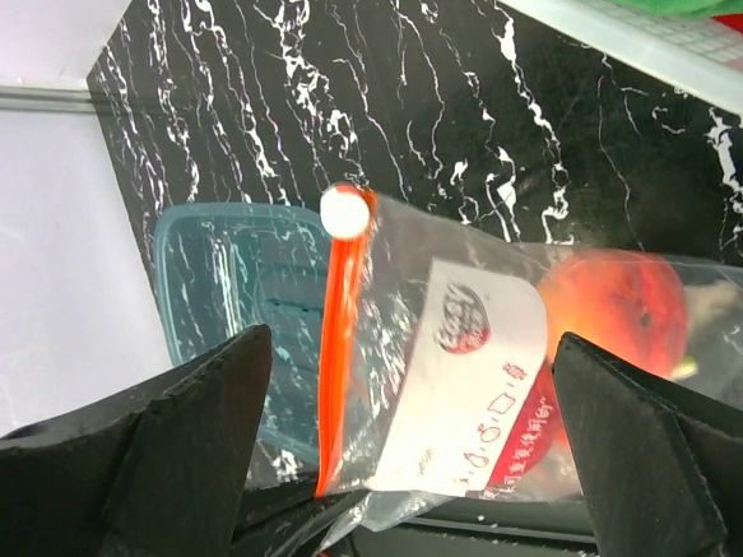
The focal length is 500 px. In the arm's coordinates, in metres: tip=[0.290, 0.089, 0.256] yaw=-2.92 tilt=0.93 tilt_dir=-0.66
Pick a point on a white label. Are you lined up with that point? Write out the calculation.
White label: at (479, 348)
Where the gripper would land if lowered vertically: (501, 306)
Error right in the image ~ -0.004 m
Error up in the image ~ -0.015 m
Image right, in the arm's axes = (cos(yaw), sin(yaw)) = (cos(-2.92), sin(-2.92)) = (-0.976, -0.220)
Image up, in the arm's axes = (-sin(yaw), cos(yaw)) = (0.220, -0.976)
Move = error right * image right + error up * image up = -0.004 * (-0.976, -0.220) + (-0.015) * (0.220, -0.976) = (0.001, 0.016) m
New position = tip + move = (0.290, 0.089) + (0.001, 0.016) = (0.291, 0.105) m
Length of the move = sqrt(0.001**2 + 0.016**2) = 0.016 m
Lined up (within 0.02 m)? 0.016 < 0.02, so yes
